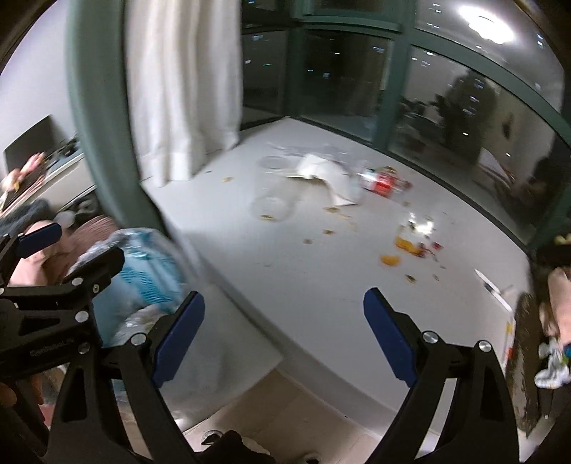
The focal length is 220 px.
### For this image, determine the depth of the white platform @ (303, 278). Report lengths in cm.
37.5 centimetres

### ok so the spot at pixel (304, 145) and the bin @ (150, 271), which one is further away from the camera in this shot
The spot at pixel (304, 145)

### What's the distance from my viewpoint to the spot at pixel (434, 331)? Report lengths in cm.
30.2 centimetres

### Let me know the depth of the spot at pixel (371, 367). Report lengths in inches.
10.5 inches

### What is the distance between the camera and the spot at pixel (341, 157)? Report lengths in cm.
59.1 centimetres

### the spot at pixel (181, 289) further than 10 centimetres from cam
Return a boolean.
True

